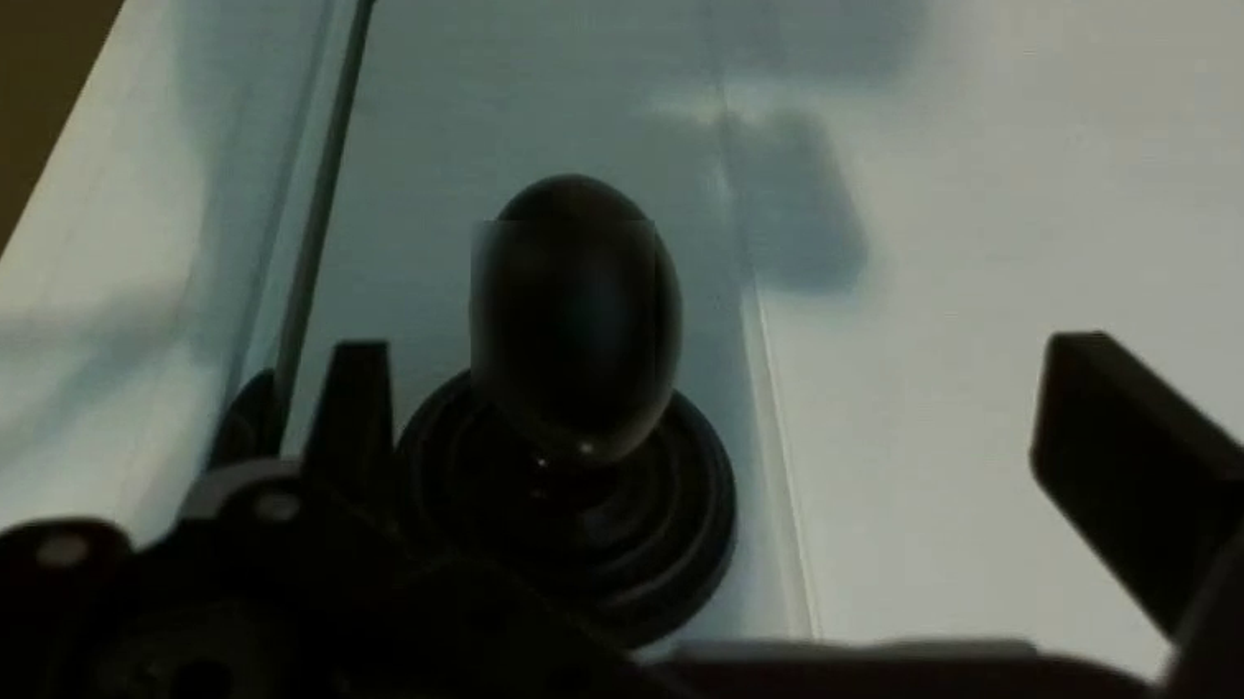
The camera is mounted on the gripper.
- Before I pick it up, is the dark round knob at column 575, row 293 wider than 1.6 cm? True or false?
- true
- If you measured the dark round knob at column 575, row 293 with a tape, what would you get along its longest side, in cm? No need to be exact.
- 5 cm
